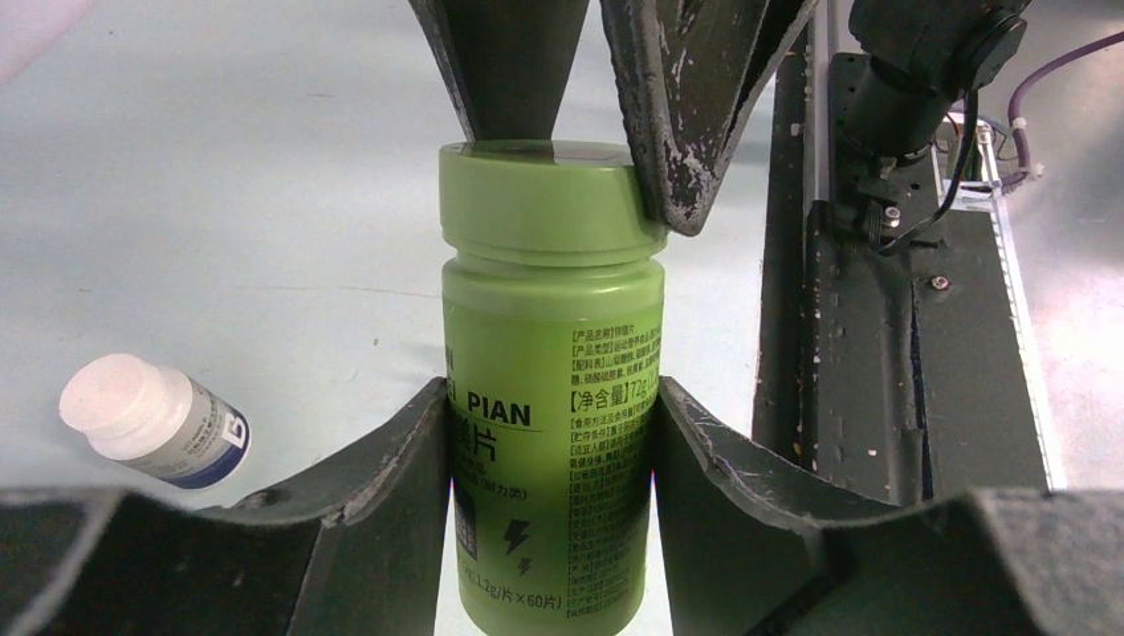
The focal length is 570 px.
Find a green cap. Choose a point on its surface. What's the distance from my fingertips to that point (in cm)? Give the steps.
Where the fingertips would meet: pixel (559, 391), depth ≈ 14.9 cm
Green cap: pixel (540, 198), depth ≈ 10.0 cm
Ahead = object depth − fingertip depth = 10.0 − 14.9 = -4.9 cm
Right of the fingertips ≈ -0.3 cm
Down from the fingertips ≈ -4.0 cm
Straight-line distance = √(ahead² + right² + down²) = √((-4.9)² + (-0.3)² + (-4.0)²) = 6.3 cm
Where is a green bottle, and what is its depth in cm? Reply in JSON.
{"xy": [552, 278], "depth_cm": 10.6}
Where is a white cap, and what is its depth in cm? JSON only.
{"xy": [114, 394], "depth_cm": 26.2}
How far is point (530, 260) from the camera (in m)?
0.104
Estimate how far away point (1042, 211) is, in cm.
40.2
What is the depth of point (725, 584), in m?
0.073
